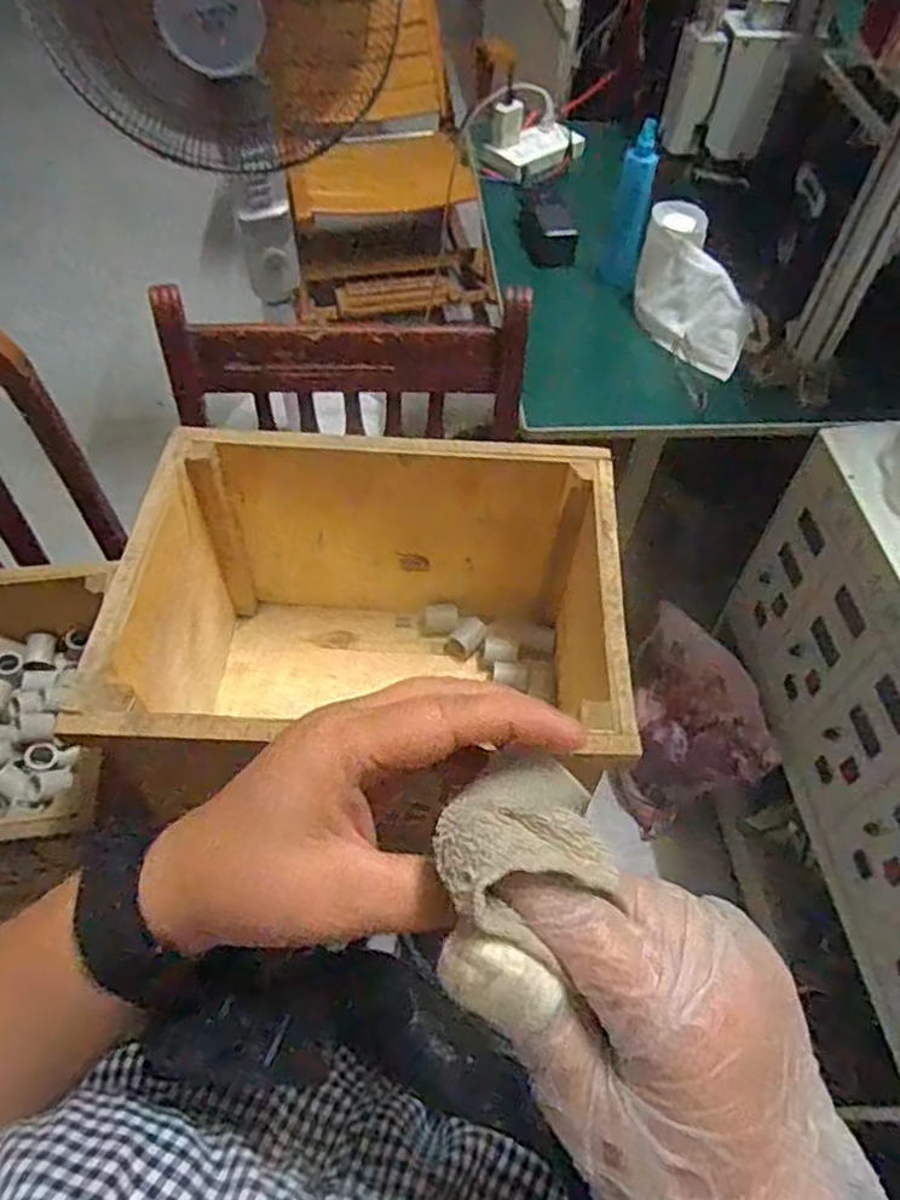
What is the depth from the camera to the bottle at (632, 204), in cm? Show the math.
Opposite edges: (652, 117), (613, 287)
True size across the view ≈ 23.6 cm
Apparent size = √((652 - 613)² + (287 - 117)²) = 174 px
Focal length ≈ 760 px
Depth = focal length · true size / apparent size = 760 · 23.6 / 174 = 103.1 cm
